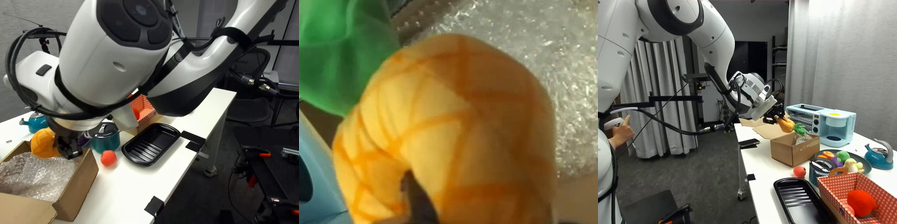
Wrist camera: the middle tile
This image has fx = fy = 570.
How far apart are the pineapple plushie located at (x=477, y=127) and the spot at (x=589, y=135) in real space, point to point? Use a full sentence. The estimated distance from the spot at (x=589, y=135) to the pineapple plushie located at (x=477, y=127) is 272 millimeters.
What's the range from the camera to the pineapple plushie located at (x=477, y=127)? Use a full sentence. In this image, the depth of the pineapple plushie located at (x=477, y=127) is roughly 142 millimeters.
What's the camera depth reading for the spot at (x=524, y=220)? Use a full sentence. The photo places the spot at (x=524, y=220) at a depth of 136 millimeters.
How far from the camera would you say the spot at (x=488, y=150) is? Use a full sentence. The spot at (x=488, y=150) is at a depth of 140 millimeters.
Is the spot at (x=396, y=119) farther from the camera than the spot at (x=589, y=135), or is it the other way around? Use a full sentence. Given the spot at (x=396, y=119) and the spot at (x=589, y=135), the farther one from the lens is the spot at (x=589, y=135).
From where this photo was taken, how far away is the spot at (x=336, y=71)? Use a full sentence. Measured from the camera, the spot at (x=336, y=71) is 202 millimeters away.
